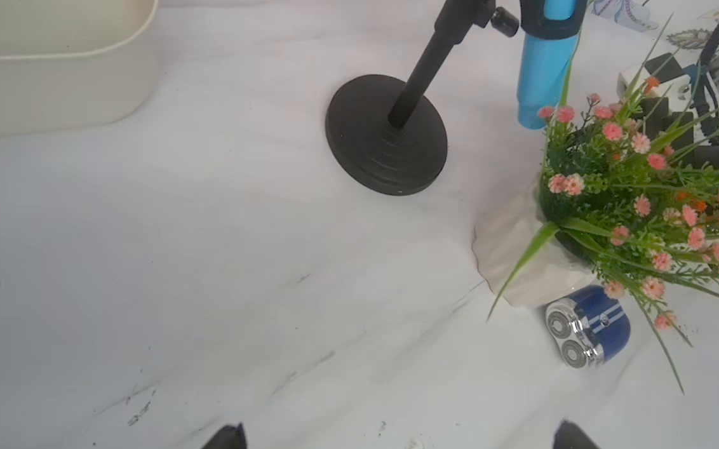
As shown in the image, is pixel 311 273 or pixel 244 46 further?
pixel 244 46

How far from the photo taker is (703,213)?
0.764ft

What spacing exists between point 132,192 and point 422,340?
0.219 m

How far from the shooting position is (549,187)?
0.252 meters

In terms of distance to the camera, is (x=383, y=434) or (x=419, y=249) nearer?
(x=383, y=434)

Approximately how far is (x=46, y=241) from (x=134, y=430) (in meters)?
0.115

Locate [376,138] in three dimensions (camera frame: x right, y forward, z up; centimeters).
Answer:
(1.6, 35.4, 6.7)

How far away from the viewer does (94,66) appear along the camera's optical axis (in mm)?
252

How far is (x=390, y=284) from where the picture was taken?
32.4cm

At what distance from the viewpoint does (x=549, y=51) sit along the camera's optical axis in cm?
25.0

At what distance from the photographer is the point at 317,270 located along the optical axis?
0.312 meters

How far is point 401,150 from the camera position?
358 mm

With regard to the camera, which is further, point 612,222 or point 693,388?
point 693,388

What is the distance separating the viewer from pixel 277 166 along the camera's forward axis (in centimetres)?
33.4

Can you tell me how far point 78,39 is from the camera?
0.325m

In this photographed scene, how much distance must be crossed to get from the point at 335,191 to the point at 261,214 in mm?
59

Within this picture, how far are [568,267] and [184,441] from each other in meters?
0.254

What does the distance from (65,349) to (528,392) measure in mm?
303

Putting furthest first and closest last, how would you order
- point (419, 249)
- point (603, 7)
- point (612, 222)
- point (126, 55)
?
point (603, 7) → point (419, 249) → point (126, 55) → point (612, 222)

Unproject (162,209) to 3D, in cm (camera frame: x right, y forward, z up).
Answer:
(-12.8, 29.6, 1.0)

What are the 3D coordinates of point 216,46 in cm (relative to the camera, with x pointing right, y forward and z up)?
(-11.5, 36.1, 13.8)

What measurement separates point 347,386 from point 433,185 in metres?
0.175

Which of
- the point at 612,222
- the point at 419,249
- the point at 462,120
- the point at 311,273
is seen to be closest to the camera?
the point at 612,222
